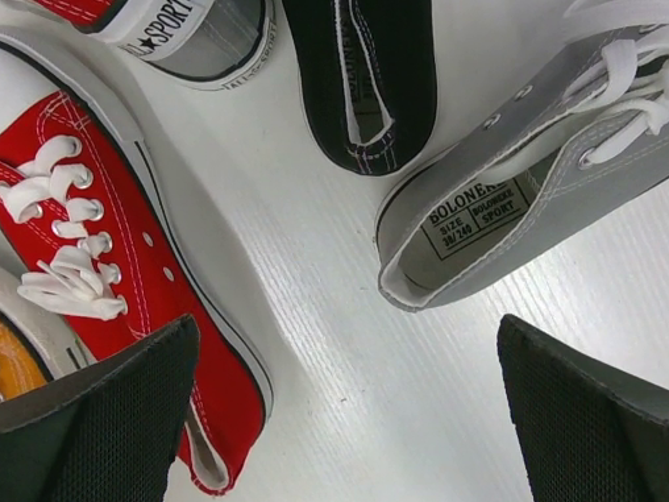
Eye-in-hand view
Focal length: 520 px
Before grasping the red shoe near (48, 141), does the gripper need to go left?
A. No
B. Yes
B

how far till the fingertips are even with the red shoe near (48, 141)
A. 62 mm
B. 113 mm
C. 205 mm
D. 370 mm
B

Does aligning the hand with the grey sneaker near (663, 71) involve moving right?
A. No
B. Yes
B

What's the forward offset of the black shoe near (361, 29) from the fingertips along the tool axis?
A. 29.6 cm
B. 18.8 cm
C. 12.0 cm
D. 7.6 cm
C

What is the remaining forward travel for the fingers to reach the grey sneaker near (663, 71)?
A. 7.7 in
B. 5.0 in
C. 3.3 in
C

